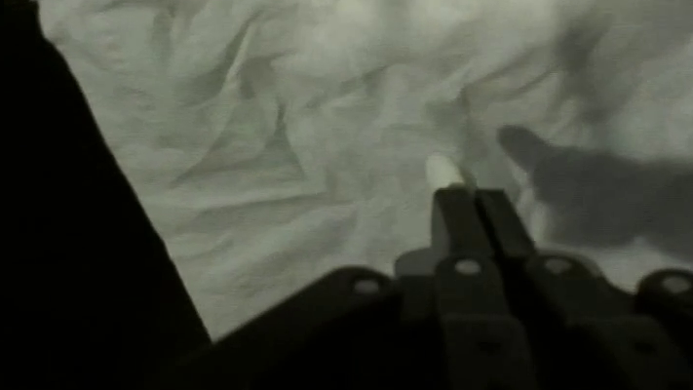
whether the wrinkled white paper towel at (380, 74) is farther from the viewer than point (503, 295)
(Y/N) Y
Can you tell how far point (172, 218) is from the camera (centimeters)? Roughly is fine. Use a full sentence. Looking through the camera, point (172, 218) is about 25 cm away.
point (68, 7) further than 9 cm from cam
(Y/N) Y
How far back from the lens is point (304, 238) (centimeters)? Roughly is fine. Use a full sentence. From the viewpoint of this photo, point (304, 238) is 25 cm away.
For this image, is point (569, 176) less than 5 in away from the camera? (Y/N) N
